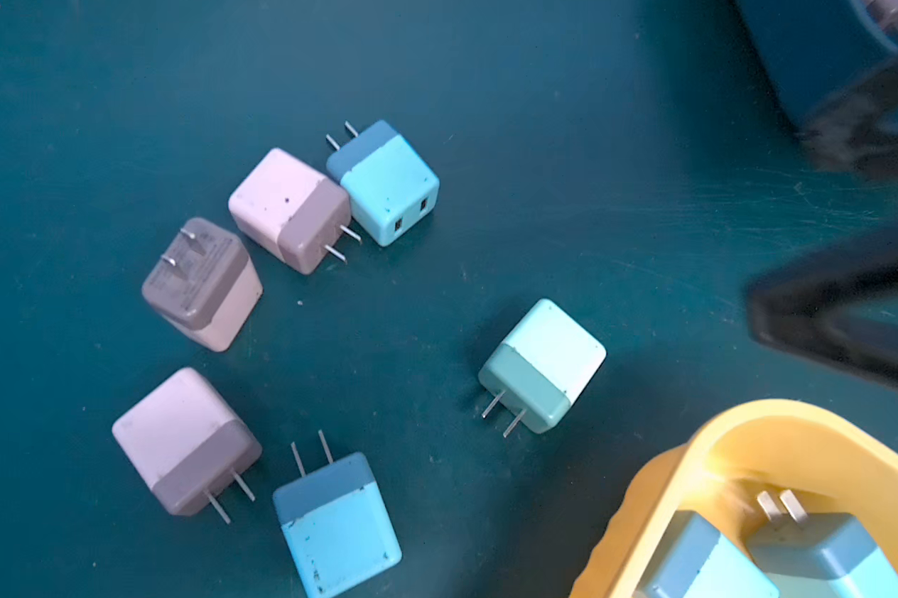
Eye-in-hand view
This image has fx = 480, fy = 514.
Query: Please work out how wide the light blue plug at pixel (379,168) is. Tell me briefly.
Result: Something like 48 mm.
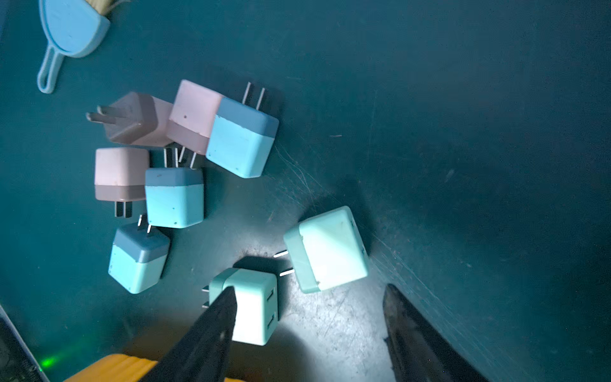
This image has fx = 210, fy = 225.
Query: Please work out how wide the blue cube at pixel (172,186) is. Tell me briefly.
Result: Something like 45 mm.
